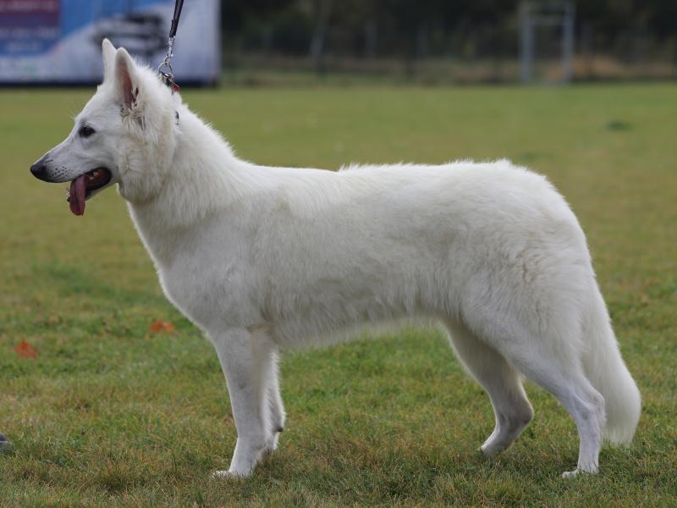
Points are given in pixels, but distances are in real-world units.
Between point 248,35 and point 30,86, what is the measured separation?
51.0 ft

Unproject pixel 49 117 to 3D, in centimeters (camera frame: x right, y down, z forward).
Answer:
(-762, -360, 2262)

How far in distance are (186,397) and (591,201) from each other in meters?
7.63

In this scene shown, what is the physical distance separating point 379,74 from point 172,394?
40813mm

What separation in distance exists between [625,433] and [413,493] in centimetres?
107

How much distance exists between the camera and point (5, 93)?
1300 inches

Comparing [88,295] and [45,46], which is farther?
[45,46]

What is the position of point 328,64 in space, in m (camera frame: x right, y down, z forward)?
(-0.52, -10.01, 45.44)

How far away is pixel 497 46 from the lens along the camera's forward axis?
45781 mm

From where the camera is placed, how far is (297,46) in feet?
161

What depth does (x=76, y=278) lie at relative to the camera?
791 cm

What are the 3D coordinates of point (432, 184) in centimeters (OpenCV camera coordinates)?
(44, -33, 405)

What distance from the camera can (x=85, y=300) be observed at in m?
7.25

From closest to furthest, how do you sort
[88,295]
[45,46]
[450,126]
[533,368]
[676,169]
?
[533,368] < [88,295] < [676,169] < [450,126] < [45,46]

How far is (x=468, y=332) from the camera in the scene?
4.24 metres

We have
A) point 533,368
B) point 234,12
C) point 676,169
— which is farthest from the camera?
point 234,12

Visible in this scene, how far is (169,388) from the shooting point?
536cm

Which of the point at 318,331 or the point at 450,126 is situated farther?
the point at 450,126

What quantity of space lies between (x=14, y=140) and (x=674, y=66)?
35.2 m

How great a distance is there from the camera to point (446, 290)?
13.0 feet

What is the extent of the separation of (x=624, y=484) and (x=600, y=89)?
33627mm

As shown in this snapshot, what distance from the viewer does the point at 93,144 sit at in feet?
13.1
